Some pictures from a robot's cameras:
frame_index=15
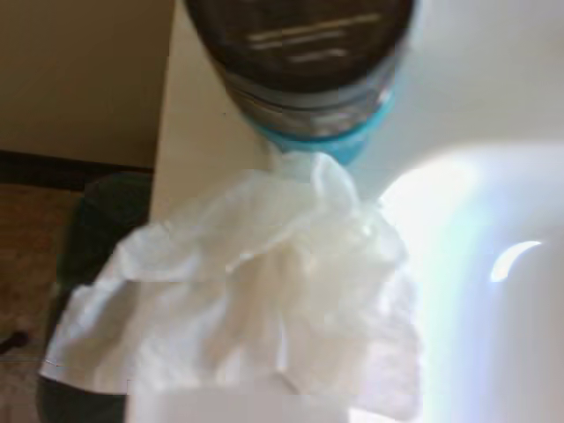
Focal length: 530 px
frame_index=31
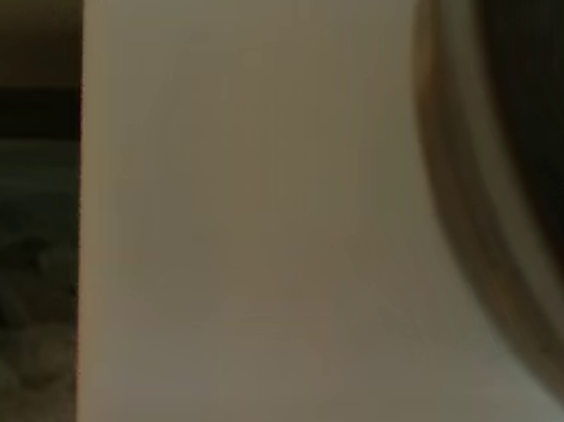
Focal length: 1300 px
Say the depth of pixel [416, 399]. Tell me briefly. 7 inches.
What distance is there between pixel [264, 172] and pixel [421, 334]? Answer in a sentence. I'd say 1 inch.
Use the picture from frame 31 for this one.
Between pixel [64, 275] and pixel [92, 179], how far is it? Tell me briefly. About 28 inches apart.
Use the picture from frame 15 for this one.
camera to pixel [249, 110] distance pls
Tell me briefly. 8 inches from the camera.
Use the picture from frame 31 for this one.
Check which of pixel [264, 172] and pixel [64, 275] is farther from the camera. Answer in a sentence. That would be pixel [64, 275].
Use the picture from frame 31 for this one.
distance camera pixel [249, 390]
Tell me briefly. 7 inches, roughly.
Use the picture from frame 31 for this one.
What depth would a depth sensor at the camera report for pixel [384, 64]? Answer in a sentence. The camera is 7 inches from pixel [384, 64].
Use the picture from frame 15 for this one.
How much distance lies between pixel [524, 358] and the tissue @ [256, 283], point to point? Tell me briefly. Close to 7 inches.
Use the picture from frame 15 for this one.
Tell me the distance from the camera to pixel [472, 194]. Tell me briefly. 12 inches.
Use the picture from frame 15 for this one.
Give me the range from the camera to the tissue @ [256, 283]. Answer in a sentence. Its depth is about 10 inches.
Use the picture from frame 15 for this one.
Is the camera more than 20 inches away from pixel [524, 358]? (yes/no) no
